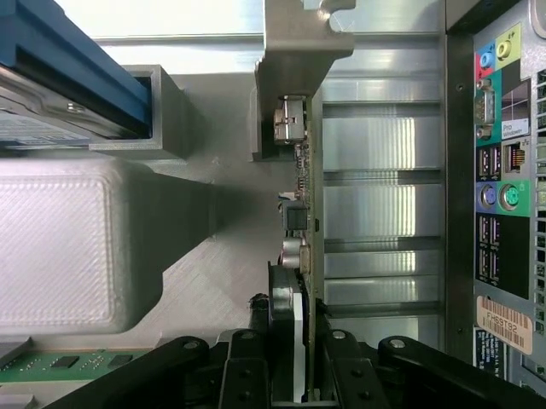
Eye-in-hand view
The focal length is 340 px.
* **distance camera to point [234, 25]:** 19.2 centimetres
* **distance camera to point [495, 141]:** 16.3 centimetres
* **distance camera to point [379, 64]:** 19.5 centimetres
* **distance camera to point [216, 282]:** 19.2 centimetres
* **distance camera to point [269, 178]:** 19.0 centimetres
